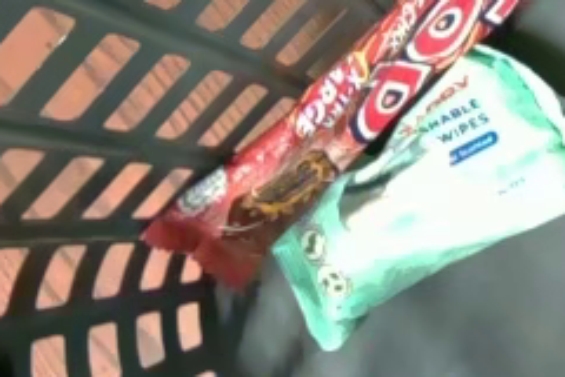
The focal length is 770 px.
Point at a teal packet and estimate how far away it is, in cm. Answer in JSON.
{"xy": [493, 166], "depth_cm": 24.9}
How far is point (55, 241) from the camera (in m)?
0.215
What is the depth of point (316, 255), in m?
0.267
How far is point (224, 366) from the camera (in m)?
0.294
